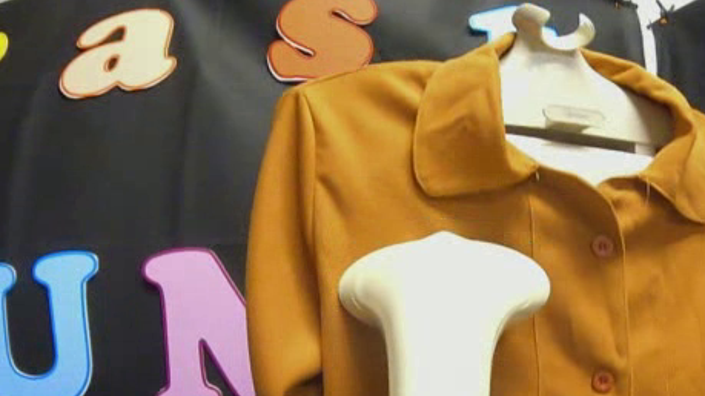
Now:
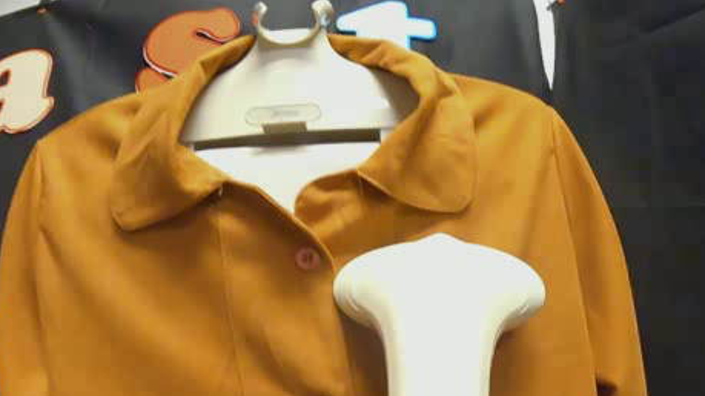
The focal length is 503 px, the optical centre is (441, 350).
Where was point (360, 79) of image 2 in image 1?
[616, 94]
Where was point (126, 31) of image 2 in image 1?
[254, 2]
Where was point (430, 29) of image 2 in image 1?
hidden
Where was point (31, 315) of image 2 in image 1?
[299, 269]
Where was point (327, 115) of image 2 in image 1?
[603, 123]
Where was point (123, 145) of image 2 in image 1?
[422, 113]
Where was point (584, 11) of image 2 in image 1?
[689, 36]
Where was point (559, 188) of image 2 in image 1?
out of view
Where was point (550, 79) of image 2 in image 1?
hidden
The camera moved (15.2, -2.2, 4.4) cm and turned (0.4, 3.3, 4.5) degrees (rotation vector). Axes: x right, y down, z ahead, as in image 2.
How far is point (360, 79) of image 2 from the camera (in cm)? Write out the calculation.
Match in image 1: (616, 94)
Lens distortion: too large to triangulate
Depth ≈ 28.5 cm
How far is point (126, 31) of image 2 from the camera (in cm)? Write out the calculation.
Match in image 1: (254, 2)
Lens distortion: too large to triangulate
Depth ≈ 61.7 cm
